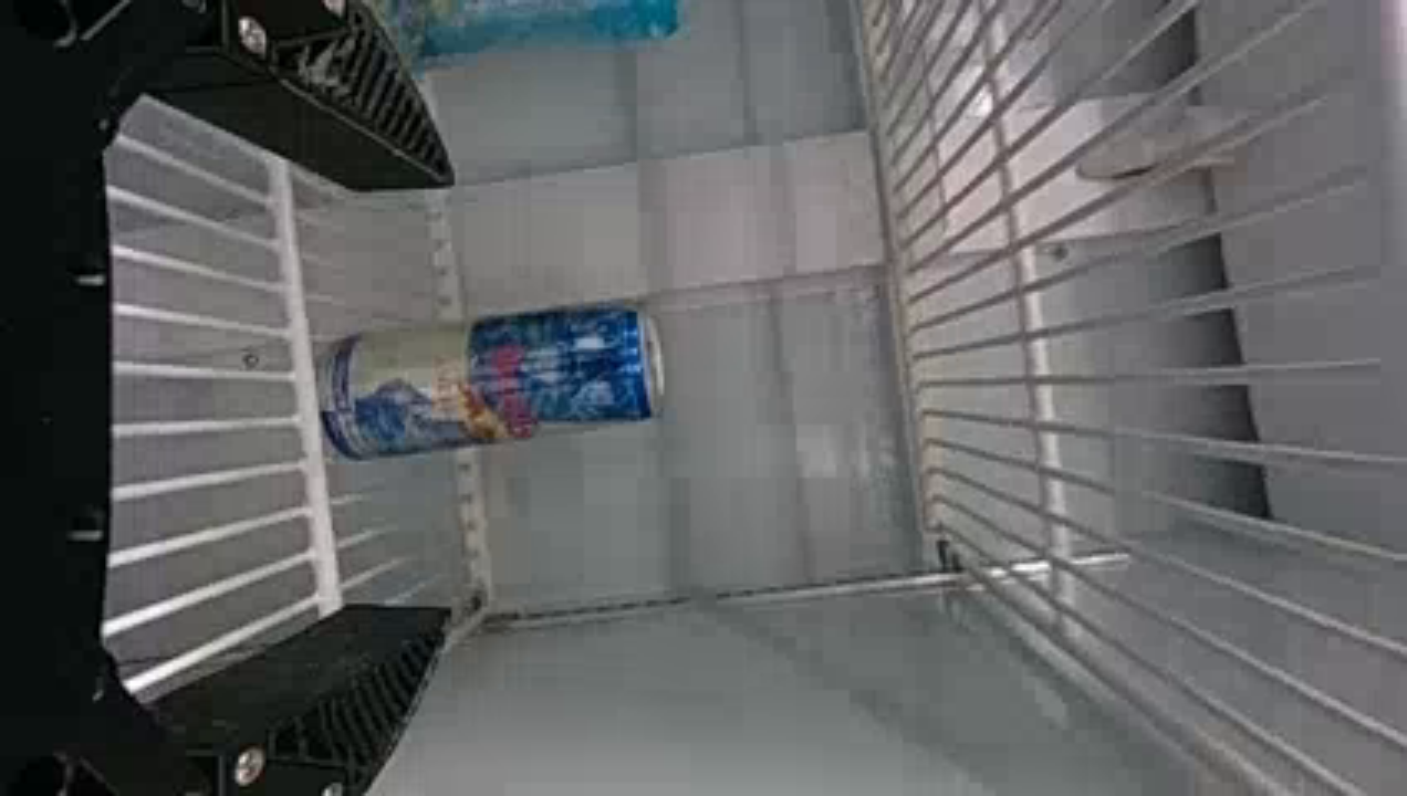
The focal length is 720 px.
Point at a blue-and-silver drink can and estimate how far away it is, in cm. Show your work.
Location: (516, 376)
Endpoints: (319, 402), (658, 359)
Span in the image = sqrt((658 - 319)^2 + (402 - 359)^2) = 342 px
Real span: about 13.4 cm
Depth = focal length * real span / span in the image = 720 * 13.4 / 342 = 28.2 cm
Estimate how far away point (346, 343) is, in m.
0.29
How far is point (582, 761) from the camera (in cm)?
25.3
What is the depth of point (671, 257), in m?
0.45
